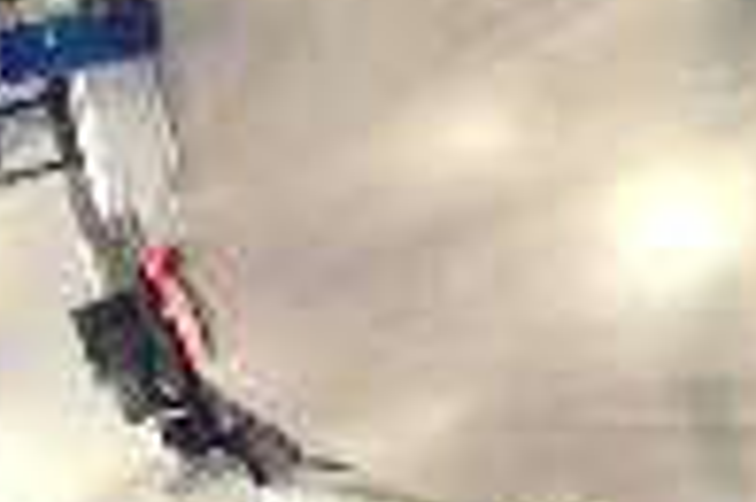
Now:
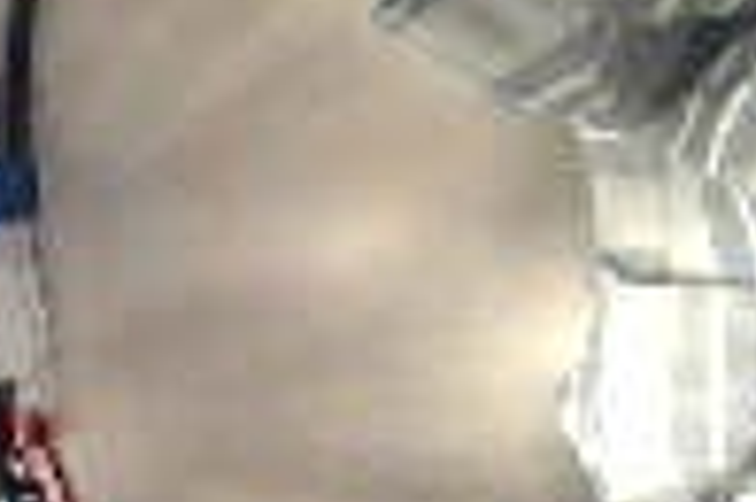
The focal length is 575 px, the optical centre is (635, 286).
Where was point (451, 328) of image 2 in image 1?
out of view
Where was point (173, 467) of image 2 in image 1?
[287, 182]
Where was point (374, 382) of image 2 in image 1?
out of view
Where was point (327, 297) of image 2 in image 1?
out of view
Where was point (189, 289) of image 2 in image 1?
out of view
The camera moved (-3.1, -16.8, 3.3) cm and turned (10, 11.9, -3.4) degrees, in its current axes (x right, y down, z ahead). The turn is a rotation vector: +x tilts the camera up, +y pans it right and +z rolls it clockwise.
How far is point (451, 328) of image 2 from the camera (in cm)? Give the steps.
Match in image 1: out of view, so can't triangulate
Estimated depth ≈ 20.4 cm
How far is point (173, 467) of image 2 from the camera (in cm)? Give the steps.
Match in image 1: (287, 182)
Lens distortion: too large to triangulate
Estimated depth ≈ 34.1 cm
